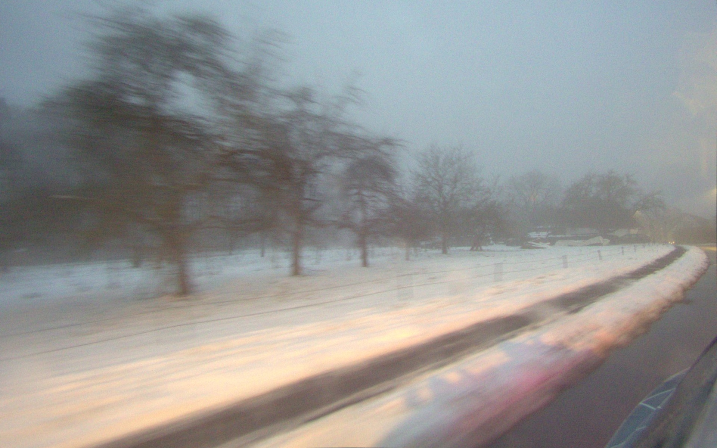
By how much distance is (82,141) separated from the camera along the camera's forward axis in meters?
9.56

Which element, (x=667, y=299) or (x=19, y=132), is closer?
(x=667, y=299)

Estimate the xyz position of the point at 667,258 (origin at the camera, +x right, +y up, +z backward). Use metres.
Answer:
(13.09, -1.55, -15.44)

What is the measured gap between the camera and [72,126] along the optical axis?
8216mm

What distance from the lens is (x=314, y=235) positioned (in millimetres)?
9872

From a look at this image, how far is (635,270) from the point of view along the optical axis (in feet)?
36.0

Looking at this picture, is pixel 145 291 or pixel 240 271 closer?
pixel 145 291

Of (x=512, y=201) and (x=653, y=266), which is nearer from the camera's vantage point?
(x=653, y=266)

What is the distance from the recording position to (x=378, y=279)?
11883 mm

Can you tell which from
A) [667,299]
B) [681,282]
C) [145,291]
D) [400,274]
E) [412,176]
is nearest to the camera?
[667,299]

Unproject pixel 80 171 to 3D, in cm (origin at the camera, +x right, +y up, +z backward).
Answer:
(-738, 125, -999)

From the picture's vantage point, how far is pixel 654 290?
758 centimetres

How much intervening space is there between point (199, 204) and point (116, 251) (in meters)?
2.19

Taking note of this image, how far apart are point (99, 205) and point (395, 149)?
419 inches

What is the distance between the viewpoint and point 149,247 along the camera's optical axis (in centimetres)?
771

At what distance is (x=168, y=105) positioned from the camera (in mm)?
2612

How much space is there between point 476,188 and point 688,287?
2011cm

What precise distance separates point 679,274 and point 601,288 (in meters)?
4.16

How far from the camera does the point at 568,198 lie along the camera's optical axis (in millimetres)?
48375

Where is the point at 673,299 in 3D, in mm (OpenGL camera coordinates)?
(6184, -1490, -7164)

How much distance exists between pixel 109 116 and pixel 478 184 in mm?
23900

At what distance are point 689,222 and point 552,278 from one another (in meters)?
96.7

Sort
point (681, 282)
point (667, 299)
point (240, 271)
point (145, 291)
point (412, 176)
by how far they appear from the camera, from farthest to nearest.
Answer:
point (412, 176) → point (240, 271) → point (145, 291) → point (681, 282) → point (667, 299)
